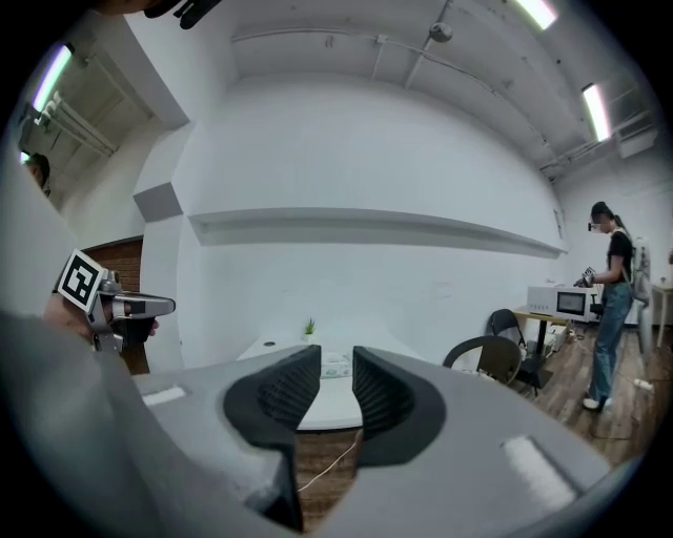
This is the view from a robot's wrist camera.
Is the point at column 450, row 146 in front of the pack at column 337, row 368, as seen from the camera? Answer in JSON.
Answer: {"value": false}
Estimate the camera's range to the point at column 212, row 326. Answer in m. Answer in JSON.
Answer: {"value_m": 0.838}
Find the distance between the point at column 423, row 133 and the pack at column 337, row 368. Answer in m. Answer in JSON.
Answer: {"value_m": 1.688}
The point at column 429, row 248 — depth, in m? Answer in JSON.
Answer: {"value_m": 1.045}
